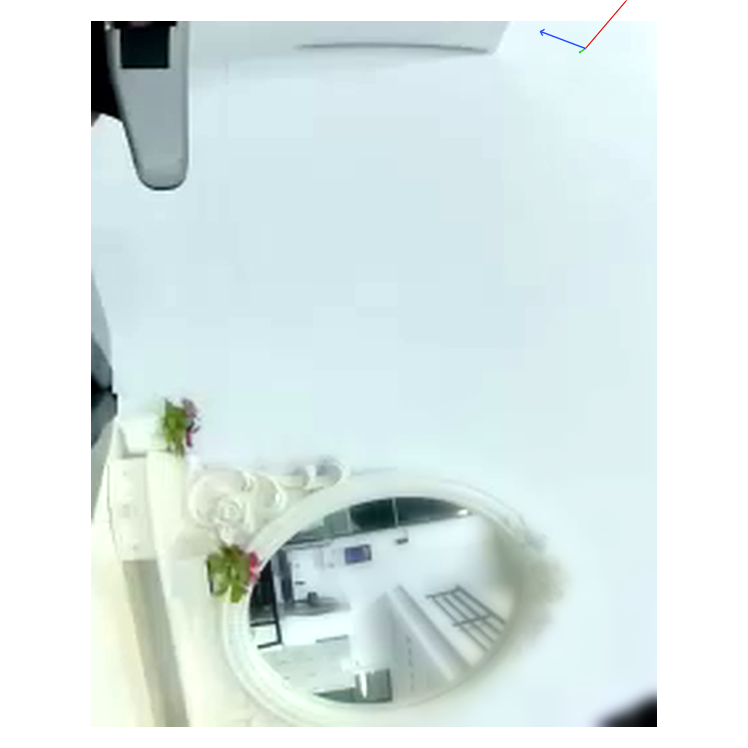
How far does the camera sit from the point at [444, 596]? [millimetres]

770 mm

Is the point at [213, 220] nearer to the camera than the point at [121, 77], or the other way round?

the point at [121, 77]

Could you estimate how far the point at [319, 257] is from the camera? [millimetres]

844 mm

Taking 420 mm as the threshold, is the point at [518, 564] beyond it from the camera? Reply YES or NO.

YES

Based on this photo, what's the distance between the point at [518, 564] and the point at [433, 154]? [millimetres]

973 mm

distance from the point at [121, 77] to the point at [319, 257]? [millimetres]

743 mm

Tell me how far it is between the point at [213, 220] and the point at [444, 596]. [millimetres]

953 mm

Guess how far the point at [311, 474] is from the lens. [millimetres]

721 mm

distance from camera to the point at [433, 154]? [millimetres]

963 mm

